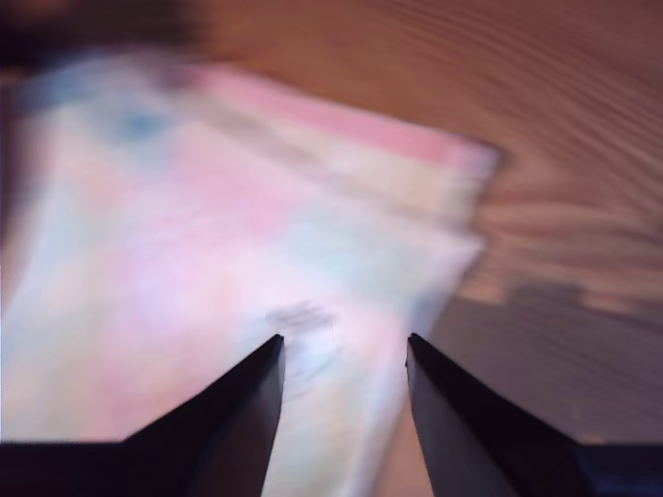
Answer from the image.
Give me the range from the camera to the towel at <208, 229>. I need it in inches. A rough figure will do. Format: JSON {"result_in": 9}
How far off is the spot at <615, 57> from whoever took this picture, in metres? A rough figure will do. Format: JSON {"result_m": 0.17}
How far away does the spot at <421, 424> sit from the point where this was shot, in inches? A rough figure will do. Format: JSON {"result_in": 5}
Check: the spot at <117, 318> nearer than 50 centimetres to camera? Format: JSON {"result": true}
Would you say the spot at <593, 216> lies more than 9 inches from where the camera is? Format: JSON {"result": false}
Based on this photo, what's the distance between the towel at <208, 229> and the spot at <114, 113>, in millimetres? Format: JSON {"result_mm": 95}
